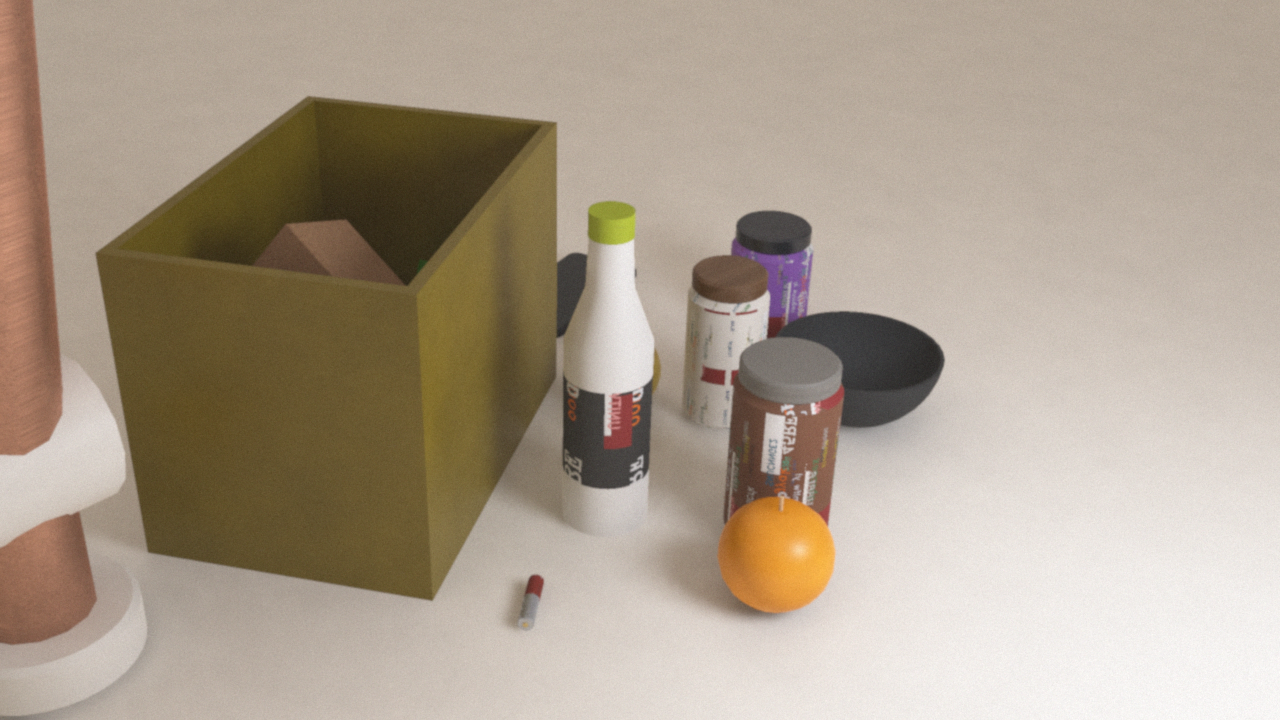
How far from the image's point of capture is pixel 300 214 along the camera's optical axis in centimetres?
107.3

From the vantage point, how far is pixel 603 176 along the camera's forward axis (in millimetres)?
1540

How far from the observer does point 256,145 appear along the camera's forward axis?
0.986m

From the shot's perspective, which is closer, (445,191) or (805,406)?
(805,406)

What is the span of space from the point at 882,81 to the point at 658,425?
941 millimetres

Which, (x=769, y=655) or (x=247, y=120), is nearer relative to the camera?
(x=769, y=655)

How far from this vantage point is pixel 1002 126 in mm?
1726

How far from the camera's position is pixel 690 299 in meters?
1.048

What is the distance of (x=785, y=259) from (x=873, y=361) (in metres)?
0.112

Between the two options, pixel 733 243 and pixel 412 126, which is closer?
pixel 412 126

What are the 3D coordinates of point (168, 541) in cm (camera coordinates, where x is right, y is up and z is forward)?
(-31.2, -12.0, 92.0)

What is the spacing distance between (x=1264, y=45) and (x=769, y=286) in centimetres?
129.1

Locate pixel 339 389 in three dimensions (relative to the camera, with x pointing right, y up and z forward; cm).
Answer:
(-17.9, -1.8, 83.0)

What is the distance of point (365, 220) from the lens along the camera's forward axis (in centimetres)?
111.0

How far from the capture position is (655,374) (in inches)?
42.71

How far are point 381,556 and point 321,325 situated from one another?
6.48 inches

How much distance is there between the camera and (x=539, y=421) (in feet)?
3.572
